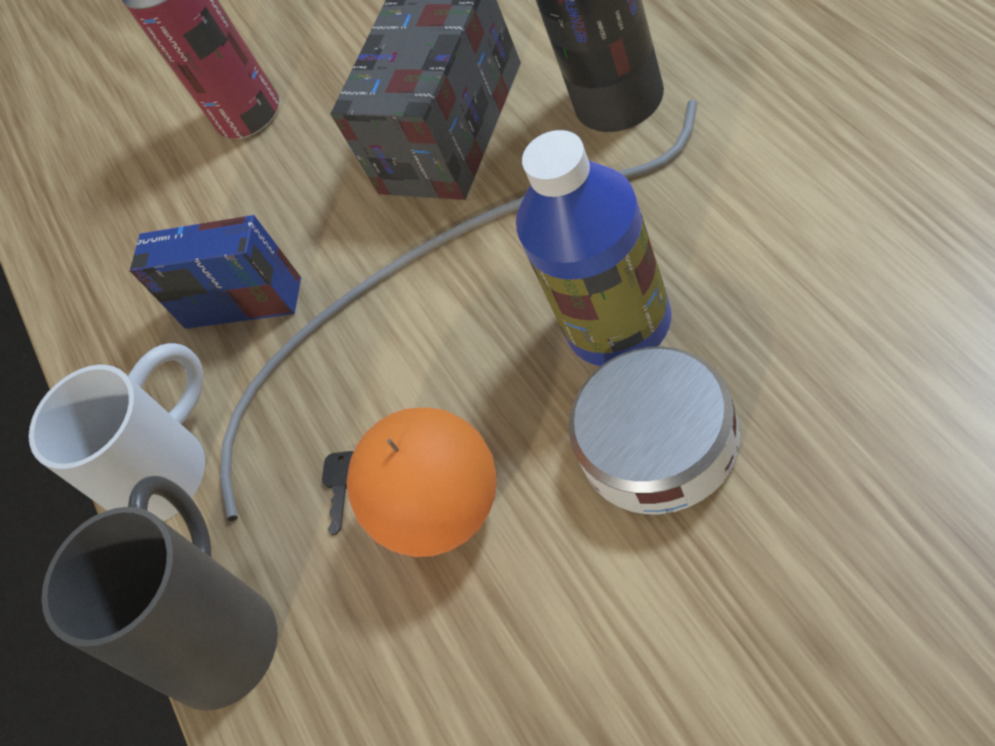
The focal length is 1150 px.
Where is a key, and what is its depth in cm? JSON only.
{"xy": [337, 484], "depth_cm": 66.0}
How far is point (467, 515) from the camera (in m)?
0.577
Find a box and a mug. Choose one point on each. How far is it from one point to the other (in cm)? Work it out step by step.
Box: at (216, 272), depth ≈ 70.6 cm
Mug: at (188, 617), depth ≈ 54.9 cm
Offset in the image plane ≈ 18.0 cm
Depth offset = 70.6 − 54.9 = 15.7 cm
Distance = √(offset in the image plane² + depth offset²) = √(18.0² + 15.7²) = 23.9 cm
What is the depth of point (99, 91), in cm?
93.2
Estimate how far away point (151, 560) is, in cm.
60.4
